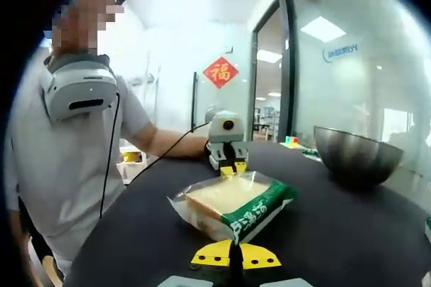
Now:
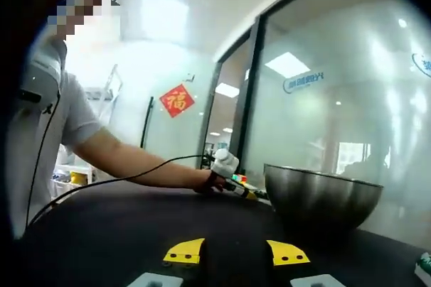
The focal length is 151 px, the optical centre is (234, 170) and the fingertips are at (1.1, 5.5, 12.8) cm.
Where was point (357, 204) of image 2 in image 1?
[382, 161]
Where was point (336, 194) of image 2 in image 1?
[366, 152]
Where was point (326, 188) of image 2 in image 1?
[359, 147]
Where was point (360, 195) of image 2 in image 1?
[384, 154]
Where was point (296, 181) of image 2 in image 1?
[336, 140]
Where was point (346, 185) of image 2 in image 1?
[374, 145]
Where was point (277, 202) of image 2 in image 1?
[325, 159]
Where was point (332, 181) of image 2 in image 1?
[363, 141]
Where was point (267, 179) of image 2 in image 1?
[316, 139]
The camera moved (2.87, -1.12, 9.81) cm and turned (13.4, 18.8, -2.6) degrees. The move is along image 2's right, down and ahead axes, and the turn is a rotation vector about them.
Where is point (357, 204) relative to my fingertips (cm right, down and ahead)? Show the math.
In image 1: (382, 161)
Lens distortion: too large to triangulate
Estimated depth ≈ 16.0 cm
Right of the camera ≈ 17.8 cm
Down from the camera ≈ 5.0 cm
From the fingertips = (right, down, depth) − fingertips = (17.8, 5.0, 16.0) − (1.1, 5.5, 12.8) = (16.7, -0.5, 3.2) cm
Would closing now pinch that exact spot? no
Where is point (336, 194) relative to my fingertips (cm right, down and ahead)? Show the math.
In image 1: (366, 152)
Lens distortion: too large to triangulate
Estimated depth ≈ 17.2 cm
Right of the camera ≈ 14.2 cm
Down from the camera ≈ 3.4 cm
From the fingertips = (right, down, depth) − fingertips = (14.2, 3.4, 17.2) − (1.1, 5.5, 12.8) = (13.1, -2.1, 4.4) cm
Would closing now pinch that exact spot? no
